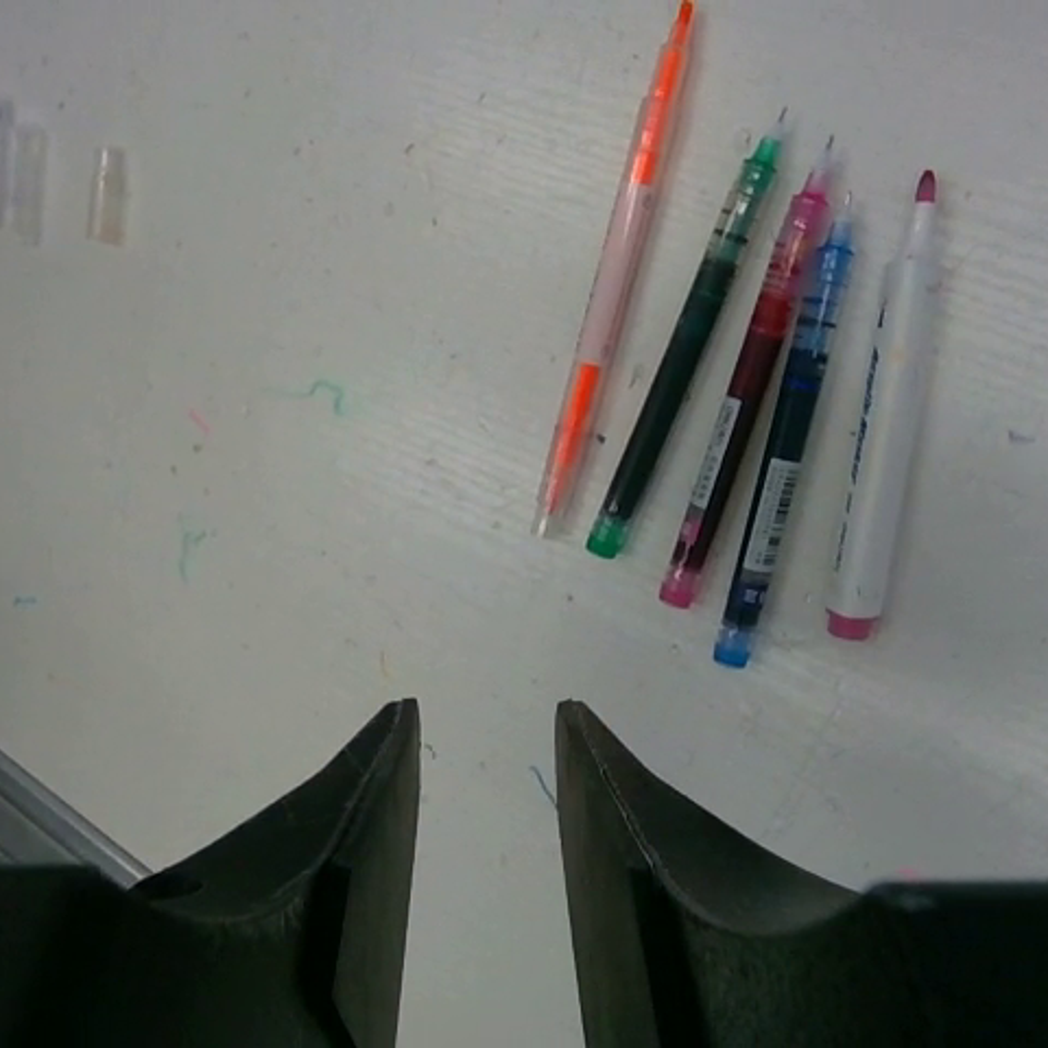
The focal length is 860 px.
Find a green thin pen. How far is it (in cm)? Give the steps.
Position in the image: (745, 201)
Opposite edges: (601, 556), (783, 109)
Size in the image = √((783 − 601)² + (556 − 109)²) = 483 px
Real size ≈ 12.3 cm
Depth = focal length × real size ÷ size in the image = 860 × 12.3 ÷ 483 = 21.9 cm
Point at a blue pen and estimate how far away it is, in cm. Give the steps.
Position in the image: (828, 278)
Opposite edges: (731, 666), (849, 196)
Size in the image = √((849 − 731)² + (666 − 196)²) = 485 px
Real size ≈ 12.2 cm
Depth = focal length × real size ÷ size in the image = 860 × 12.2 ÷ 485 = 21.6 cm
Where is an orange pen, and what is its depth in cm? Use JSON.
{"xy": [623, 245], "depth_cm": 22.8}
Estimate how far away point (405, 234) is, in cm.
26.6
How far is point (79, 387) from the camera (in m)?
0.34
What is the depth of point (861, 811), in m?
0.23
